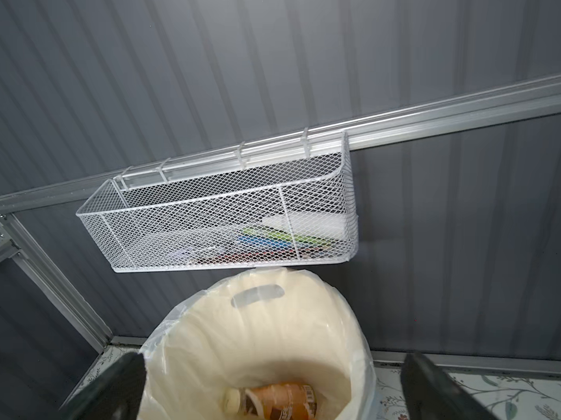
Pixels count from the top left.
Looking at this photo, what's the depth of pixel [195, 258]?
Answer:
~37.1 centimeters.
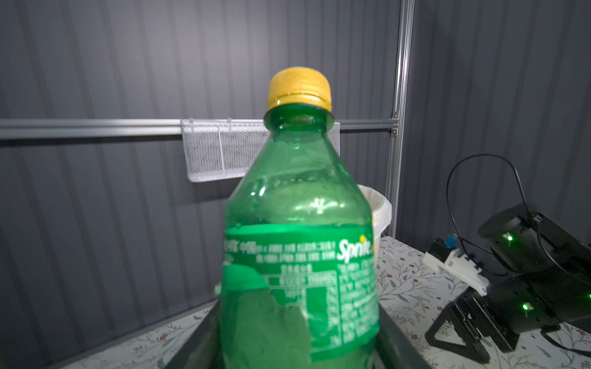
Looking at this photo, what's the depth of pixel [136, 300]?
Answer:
~52.1 centimeters.
